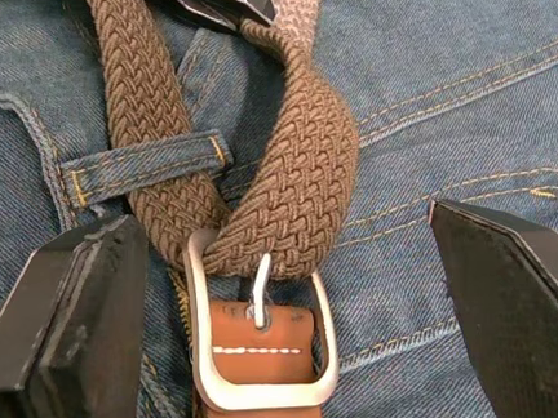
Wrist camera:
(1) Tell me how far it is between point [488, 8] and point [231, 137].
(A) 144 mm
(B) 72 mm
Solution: (A)
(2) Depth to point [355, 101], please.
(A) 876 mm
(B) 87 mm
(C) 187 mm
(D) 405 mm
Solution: (C)
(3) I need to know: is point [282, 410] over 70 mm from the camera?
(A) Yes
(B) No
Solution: (A)
